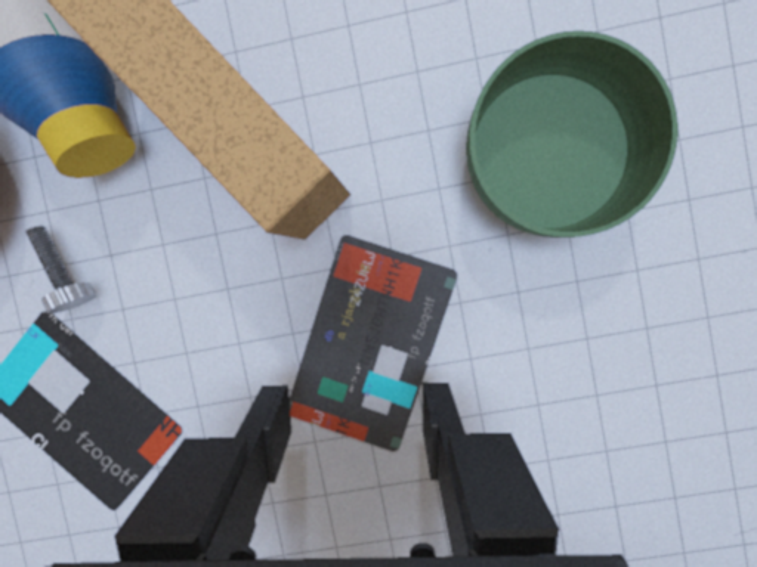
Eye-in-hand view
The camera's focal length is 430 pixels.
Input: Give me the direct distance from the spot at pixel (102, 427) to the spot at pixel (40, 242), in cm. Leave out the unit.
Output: 8.7
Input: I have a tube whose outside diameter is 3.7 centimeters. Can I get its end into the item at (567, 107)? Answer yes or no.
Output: Yes
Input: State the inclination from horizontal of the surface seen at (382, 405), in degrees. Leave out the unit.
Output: 0
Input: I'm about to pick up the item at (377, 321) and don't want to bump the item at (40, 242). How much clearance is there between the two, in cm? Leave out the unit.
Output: 9.5
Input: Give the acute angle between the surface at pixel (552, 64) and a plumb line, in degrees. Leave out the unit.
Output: 11
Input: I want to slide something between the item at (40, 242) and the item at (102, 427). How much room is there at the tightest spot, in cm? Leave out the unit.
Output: 0.9
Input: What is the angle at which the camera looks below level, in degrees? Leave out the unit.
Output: 85
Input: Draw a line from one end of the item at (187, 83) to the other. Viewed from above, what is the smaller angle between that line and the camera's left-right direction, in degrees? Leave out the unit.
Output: 46
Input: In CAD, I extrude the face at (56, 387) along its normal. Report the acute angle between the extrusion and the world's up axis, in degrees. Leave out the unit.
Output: 0
